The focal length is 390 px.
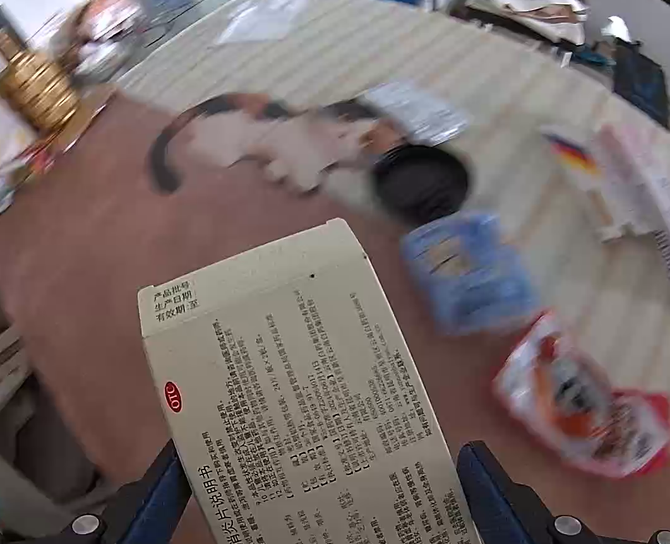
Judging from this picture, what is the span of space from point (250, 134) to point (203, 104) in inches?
4.13

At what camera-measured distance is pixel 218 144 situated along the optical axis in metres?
0.401

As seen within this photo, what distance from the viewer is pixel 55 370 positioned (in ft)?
1.006

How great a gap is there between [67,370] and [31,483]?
0.463m

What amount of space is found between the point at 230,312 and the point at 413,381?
5.6 centimetres

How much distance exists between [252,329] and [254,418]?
0.025 meters

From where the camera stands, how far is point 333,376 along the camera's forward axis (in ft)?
0.340

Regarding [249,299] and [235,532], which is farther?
[249,299]

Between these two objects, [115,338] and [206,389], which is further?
[115,338]

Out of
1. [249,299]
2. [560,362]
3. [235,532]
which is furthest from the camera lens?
[560,362]

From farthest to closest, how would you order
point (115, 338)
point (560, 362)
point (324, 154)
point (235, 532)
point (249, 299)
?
point (324, 154) → point (115, 338) → point (560, 362) → point (249, 299) → point (235, 532)

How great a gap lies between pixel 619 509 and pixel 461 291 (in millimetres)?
221

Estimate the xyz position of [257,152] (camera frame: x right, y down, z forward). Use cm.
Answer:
(-7.8, -12.6, 38.6)

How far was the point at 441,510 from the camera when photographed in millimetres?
92

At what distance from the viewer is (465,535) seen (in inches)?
3.51

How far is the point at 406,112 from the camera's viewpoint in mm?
388

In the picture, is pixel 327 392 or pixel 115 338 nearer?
pixel 327 392

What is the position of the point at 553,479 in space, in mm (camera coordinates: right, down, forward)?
(163, 143, 221)

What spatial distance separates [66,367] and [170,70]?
0.443 metres

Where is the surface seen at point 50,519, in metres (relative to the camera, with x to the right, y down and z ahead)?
(-0.582, 0.469, 0.501)

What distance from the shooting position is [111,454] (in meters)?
0.266

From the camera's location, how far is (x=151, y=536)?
68 mm

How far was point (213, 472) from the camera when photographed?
0.298 ft
